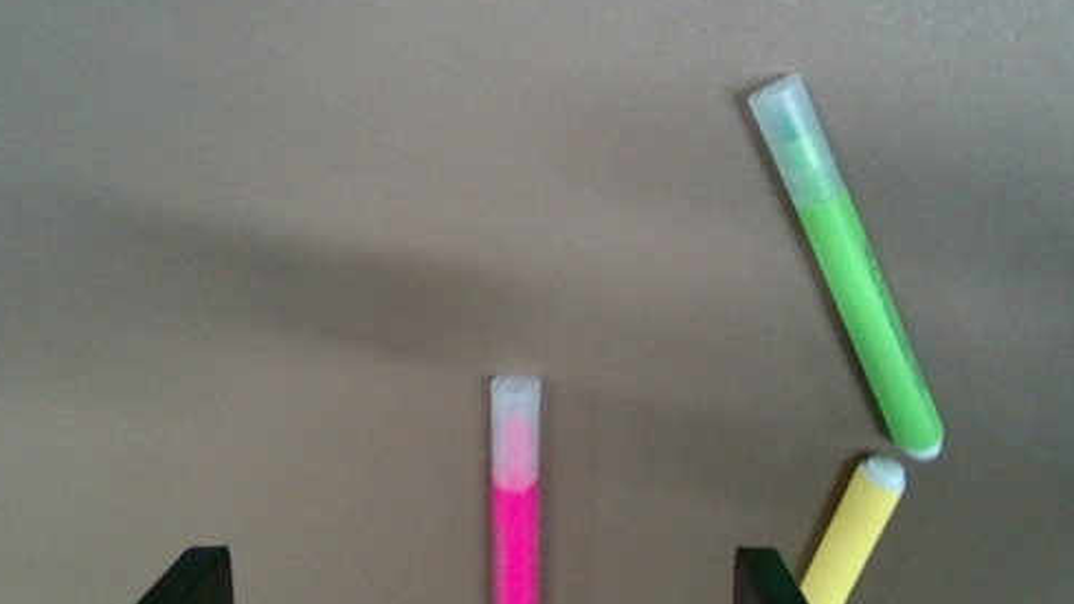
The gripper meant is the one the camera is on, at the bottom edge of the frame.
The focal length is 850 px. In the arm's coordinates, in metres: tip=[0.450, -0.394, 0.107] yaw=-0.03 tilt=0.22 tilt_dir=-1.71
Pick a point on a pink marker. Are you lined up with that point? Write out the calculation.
Pink marker: at (515, 392)
Spot straight below the gripper: (513, 362)
Offset right in the picture: about 0.000 m
Offset up in the picture: about -0.009 m
Picture right, in the arm's axes = (cos(yaw), sin(yaw)) = (cos(-0.03), sin(-0.03)) = (1.000, -0.030)
Picture up, in the arm's axes = (-sin(yaw), cos(yaw)) = (0.030, 1.000)
Move = offset right * picture right + offset up * picture up = 0.000 * (1.000, -0.030) + (-0.009) * (0.030, 1.000) = (0.000, -0.009) m
Target = tip + move = (0.450, -0.394) + (0.000, -0.009) = (0.450, -0.403) m
Distance to move = sqrt(0.000^2 + (-0.009)^2) = 0.009 m
Lined up (within 0.02 m)? 0.009 < 0.02, so yes
